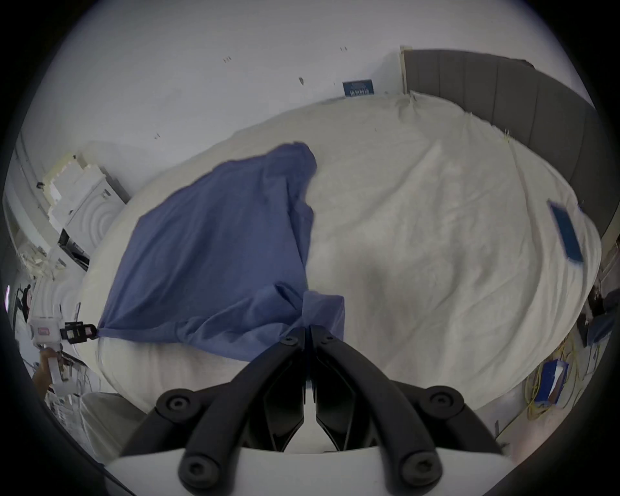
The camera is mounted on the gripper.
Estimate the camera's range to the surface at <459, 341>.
5.9 inches.
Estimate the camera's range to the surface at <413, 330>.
6.9 inches.
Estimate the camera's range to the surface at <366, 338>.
7.4 inches.
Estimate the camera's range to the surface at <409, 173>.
12.6 inches.
